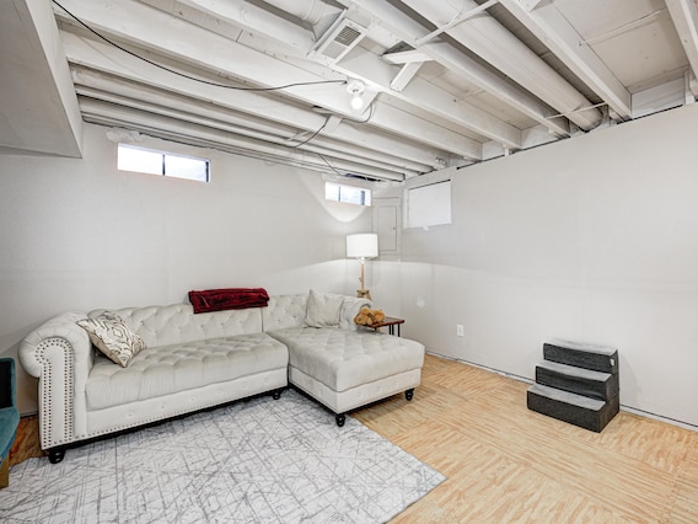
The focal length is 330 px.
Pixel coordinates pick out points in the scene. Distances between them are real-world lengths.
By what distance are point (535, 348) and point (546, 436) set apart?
1.13 metres

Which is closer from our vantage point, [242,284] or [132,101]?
[132,101]

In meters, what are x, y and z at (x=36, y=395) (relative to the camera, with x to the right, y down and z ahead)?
(-2.53, 1.08, 2.71)

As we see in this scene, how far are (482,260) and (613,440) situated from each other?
1961 mm

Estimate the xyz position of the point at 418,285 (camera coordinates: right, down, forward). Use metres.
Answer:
(0.95, 0.33, 4.57)

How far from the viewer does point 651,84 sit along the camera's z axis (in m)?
2.58

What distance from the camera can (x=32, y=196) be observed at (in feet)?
8.89

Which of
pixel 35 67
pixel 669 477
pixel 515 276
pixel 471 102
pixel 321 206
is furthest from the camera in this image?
pixel 321 206

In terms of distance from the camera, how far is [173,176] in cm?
338

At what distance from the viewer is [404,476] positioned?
1.96 metres

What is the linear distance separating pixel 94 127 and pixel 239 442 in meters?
2.93

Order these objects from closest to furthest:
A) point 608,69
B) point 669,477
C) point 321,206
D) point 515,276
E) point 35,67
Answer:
point 35,67, point 669,477, point 608,69, point 515,276, point 321,206

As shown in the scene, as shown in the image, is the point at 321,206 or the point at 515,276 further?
the point at 321,206

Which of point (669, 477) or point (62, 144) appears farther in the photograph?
point (62, 144)

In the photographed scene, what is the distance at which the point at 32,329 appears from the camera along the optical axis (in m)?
2.71

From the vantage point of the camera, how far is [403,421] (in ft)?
8.63

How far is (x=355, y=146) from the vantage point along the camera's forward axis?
3.72 m

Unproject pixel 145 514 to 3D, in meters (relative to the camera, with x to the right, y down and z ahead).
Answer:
(-1.02, 1.27, 1.68)

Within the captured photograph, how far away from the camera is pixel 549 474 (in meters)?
1.99

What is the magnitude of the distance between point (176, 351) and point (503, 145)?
147 inches

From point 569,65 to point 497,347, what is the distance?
8.87ft

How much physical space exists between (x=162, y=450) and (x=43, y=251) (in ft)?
6.32

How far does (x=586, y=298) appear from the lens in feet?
9.83
